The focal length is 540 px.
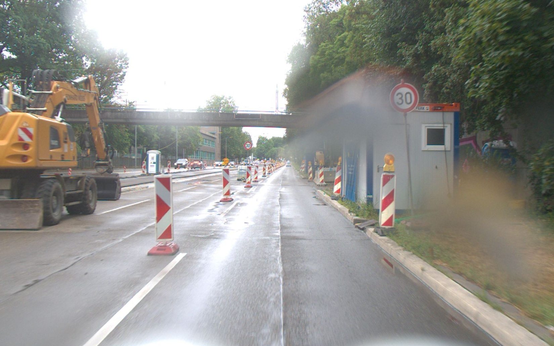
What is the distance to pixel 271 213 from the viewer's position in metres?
16.5

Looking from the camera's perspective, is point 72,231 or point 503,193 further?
point 503,193

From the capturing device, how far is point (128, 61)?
261 feet

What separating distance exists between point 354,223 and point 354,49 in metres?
21.8

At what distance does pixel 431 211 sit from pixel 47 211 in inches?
369

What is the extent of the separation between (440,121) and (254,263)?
7.97 m

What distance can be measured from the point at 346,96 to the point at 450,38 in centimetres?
2387

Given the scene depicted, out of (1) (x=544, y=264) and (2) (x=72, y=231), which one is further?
(2) (x=72, y=231)

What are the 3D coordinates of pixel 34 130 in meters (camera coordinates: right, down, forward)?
(-5.19, -0.87, 11.76)

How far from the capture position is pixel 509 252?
8.48 metres

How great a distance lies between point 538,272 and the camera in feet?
22.6

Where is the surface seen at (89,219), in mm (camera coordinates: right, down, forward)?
(-4840, 1144, 14200)

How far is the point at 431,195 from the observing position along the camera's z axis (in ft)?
46.8

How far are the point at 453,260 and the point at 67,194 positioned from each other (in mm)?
9568

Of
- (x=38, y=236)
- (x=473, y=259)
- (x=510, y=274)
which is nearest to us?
(x=510, y=274)

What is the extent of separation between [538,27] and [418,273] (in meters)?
3.72

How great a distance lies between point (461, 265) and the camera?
289 inches

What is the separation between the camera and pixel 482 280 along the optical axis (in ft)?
21.5

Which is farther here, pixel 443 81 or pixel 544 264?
pixel 443 81

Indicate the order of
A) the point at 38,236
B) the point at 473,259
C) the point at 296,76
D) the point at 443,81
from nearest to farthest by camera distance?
the point at 473,259, the point at 38,236, the point at 443,81, the point at 296,76

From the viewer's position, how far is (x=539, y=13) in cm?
790

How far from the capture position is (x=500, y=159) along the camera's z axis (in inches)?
641

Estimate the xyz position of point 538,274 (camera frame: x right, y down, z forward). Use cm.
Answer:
(332, 123, 685)
